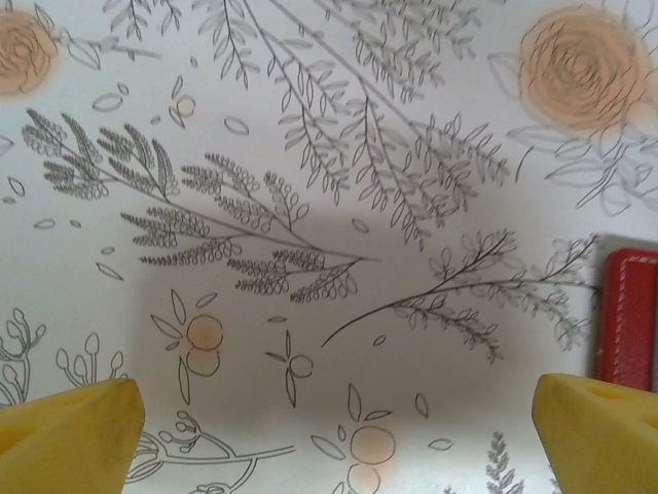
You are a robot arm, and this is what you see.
Between the spot at (397, 459) and the floral tabletop at pixel (308, 124), what's the distance in cm? Digits only.
Answer: 10.1
Distance of the floral tabletop at pixel (308, 124) from camera < 20 centimeters? True or false?
Answer: True.
How far is the spot at (492, 78) from the spot at (445, 193) in cm? Digits only.
Answer: 3.9
From where this photo was taken, how far away is the spot at (397, 459) in cm? Digits only.
Answer: 11.4
